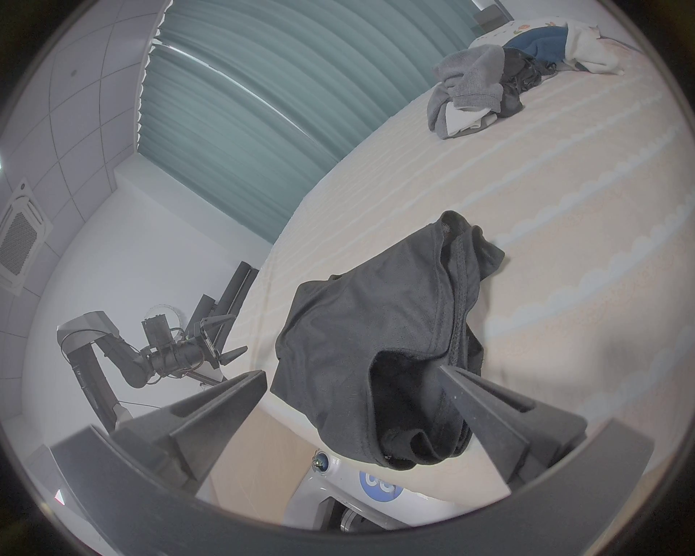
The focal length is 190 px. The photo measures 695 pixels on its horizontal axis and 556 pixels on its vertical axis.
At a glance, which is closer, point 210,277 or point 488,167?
point 488,167

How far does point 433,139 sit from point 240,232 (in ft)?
8.915

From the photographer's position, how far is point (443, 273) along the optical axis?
5.80 inches

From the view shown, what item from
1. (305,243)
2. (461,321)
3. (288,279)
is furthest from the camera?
(305,243)

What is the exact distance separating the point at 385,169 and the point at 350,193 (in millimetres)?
143

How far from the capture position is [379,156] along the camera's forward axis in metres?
0.581

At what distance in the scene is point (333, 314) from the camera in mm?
244

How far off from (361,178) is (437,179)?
0.371m

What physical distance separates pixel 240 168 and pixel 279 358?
221.1 cm

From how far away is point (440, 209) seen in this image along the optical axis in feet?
0.736

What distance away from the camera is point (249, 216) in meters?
2.294

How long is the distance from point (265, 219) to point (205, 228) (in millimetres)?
842

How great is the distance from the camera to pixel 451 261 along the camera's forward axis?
151 millimetres

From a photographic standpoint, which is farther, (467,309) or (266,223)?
(266,223)

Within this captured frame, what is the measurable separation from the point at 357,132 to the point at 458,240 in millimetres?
1637

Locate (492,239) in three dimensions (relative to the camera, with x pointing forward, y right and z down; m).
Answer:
(0.150, 0.139, -0.037)

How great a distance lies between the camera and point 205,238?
2.114m

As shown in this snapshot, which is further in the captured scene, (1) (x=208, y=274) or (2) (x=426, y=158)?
(1) (x=208, y=274)

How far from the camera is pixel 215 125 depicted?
1.290 m

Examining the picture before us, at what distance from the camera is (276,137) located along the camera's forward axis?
141.8 centimetres

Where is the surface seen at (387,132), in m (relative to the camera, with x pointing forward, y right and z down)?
(0.747, 0.190, -0.691)

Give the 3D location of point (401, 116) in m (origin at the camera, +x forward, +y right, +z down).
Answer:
(0.759, 0.277, -0.827)

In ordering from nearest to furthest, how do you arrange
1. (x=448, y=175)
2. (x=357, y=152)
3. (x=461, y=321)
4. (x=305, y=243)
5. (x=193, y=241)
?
(x=461, y=321) → (x=448, y=175) → (x=305, y=243) → (x=357, y=152) → (x=193, y=241)
